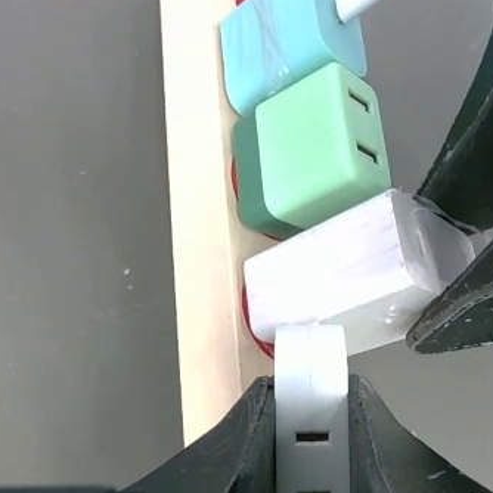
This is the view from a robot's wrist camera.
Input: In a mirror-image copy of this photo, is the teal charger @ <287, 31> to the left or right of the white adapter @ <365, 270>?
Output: right
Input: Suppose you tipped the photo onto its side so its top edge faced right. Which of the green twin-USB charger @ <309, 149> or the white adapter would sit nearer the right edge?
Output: the green twin-USB charger
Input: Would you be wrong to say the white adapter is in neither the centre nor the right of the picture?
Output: yes
